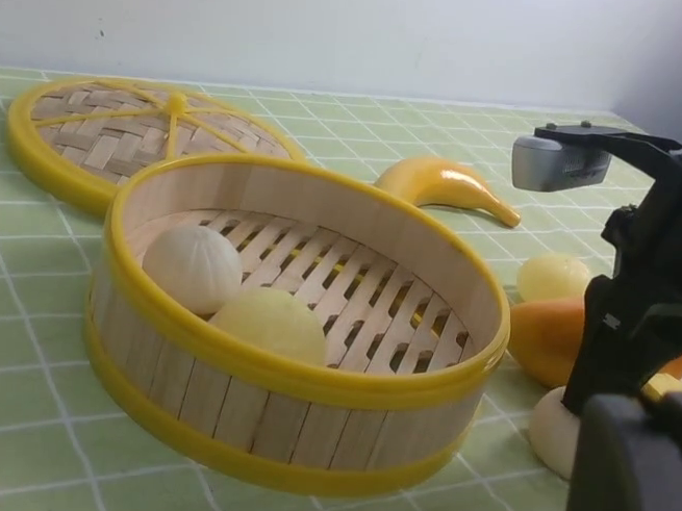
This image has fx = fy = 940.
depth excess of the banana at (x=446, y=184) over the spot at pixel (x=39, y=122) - 11.8 centimetres
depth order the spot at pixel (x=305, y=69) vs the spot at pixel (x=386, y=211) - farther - the spot at pixel (x=305, y=69)
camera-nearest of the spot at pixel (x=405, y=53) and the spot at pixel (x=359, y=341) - the spot at pixel (x=359, y=341)
